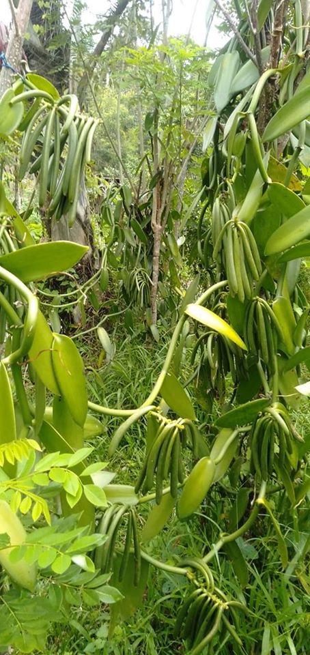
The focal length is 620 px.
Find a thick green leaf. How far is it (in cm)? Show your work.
Position in the image: (70, 376)
Endpoints: (60, 334), (82, 426)
Size in the image = √((82 - 60)² + (426 - 334)²) = 95 px
True size ≈ 16.2 cm
Depth = focal length · true size / size in the image = 620 · 16.2 / 95 = 105.7 cm
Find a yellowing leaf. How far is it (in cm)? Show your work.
Position in the image: (214, 323)
Endpoints: (188, 305), (246, 348)
Size in the image = √((246 - 188)² + (348 - 305)²) = 72 px
True size ≈ 13.8 cm
Depth = focal length · true size / size in the image = 620 · 13.8 / 72 = 118.8 cm
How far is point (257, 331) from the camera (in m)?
1.378
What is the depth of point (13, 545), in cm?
95.4
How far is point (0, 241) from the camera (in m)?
1.127
